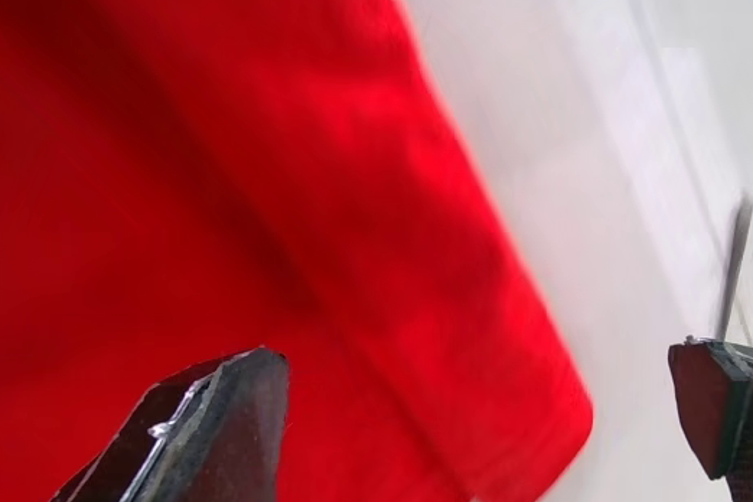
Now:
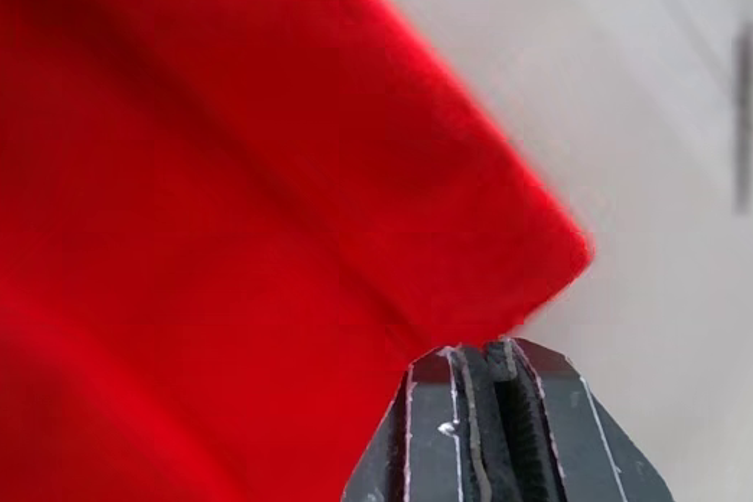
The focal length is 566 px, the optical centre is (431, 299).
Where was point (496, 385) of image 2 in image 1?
on the gripper
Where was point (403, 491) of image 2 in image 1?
on the gripper
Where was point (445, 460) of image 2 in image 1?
moved
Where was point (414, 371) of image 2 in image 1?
on the gripper
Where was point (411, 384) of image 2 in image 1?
on the gripper
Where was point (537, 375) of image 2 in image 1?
on the gripper
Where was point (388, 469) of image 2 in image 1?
on the gripper
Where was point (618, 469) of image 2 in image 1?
on the gripper
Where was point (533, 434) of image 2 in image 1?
on the gripper
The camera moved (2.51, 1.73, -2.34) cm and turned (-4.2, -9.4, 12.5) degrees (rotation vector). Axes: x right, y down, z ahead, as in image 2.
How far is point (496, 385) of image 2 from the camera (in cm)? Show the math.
Match in image 1: it moves with the camera, so can't triangulate
Estimated depth ~ 7.9 cm
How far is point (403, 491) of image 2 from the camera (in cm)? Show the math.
Match in image 1: it moves with the camera, so can't triangulate
Estimated depth ~ 6.1 cm
